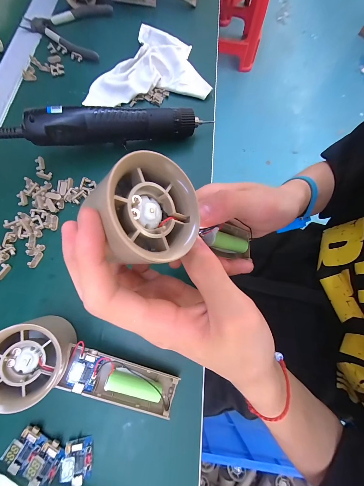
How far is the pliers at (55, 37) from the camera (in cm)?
33.3
